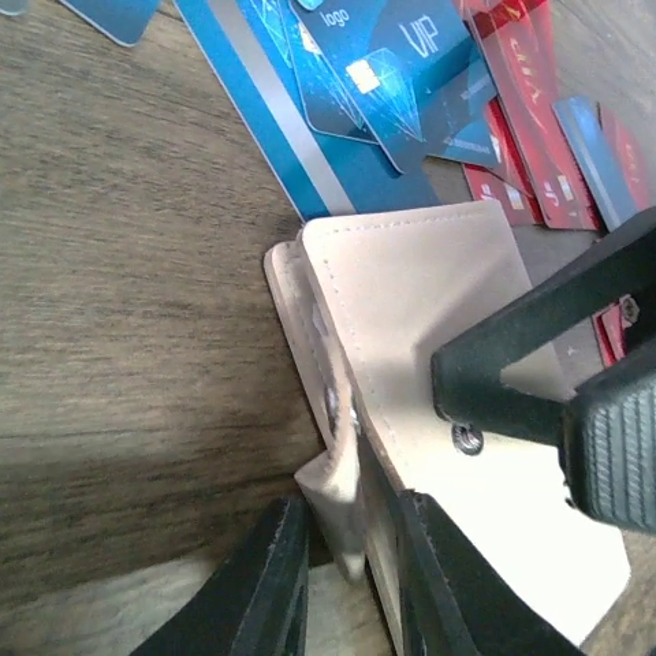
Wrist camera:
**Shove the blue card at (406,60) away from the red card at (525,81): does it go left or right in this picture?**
left

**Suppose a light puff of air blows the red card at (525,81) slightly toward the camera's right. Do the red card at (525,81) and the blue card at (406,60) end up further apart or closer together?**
further apart

